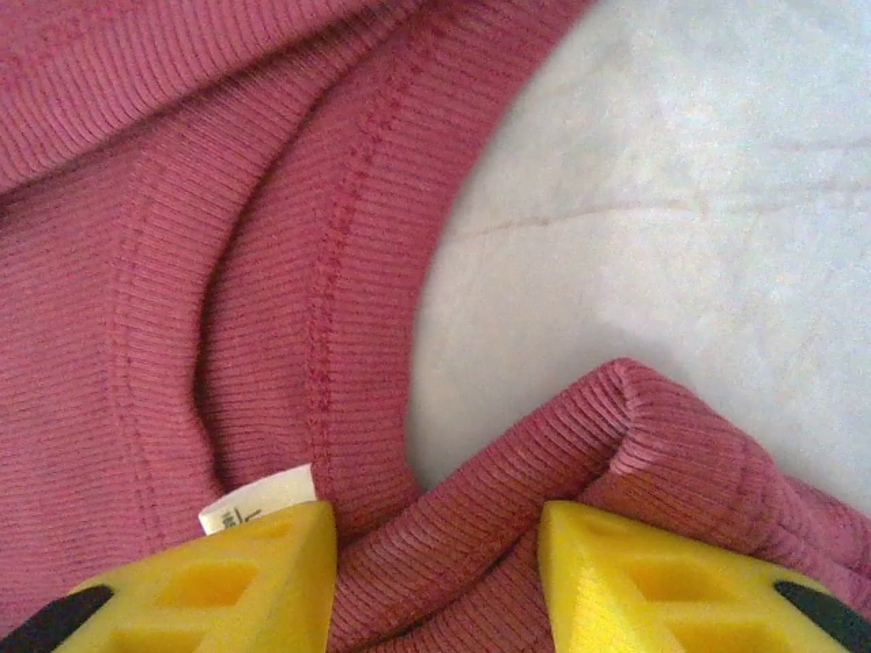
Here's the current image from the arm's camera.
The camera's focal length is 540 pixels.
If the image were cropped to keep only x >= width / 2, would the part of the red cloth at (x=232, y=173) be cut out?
Yes
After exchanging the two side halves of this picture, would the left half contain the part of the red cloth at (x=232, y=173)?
No
